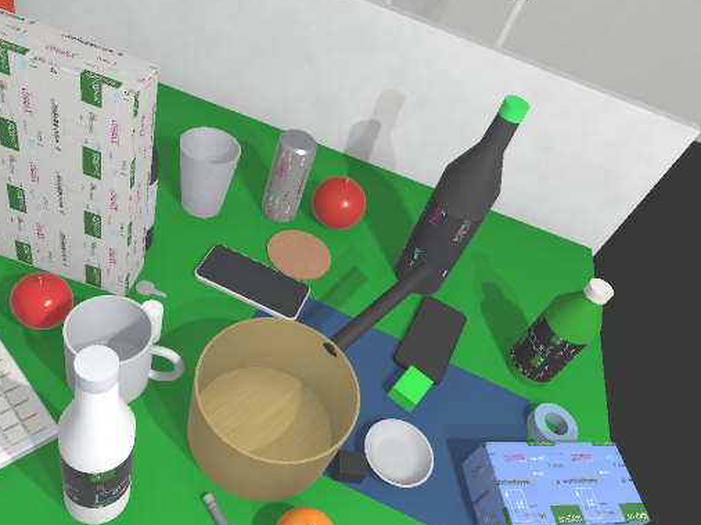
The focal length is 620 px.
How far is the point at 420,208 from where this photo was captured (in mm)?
1040

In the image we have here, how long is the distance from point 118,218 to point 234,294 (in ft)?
0.627

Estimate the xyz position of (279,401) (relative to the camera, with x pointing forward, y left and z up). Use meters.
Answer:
(0.703, 0.083, -0.160)

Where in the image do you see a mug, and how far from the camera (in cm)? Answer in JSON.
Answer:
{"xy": [123, 337], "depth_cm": 68.7}

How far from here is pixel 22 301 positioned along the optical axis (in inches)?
25.07

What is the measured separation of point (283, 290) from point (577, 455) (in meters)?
0.407

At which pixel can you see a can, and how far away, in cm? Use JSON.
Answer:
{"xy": [288, 175], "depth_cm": 84.7}

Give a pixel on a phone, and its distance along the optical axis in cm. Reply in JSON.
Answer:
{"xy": [431, 338], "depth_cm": 83.6}

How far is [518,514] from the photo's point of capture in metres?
0.633

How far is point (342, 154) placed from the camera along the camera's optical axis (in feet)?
3.540

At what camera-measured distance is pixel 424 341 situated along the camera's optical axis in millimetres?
829

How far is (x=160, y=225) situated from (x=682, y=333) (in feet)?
6.227

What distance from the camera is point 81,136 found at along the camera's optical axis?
58.4 cm

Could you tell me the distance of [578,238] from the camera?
1.100 m

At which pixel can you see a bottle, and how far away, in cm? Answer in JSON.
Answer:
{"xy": [96, 439], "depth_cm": 45.4}

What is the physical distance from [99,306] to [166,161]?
0.354 m

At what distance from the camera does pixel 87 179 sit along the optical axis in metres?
0.620

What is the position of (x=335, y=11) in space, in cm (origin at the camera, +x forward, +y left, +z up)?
(92.4, 2.2, 36.9)
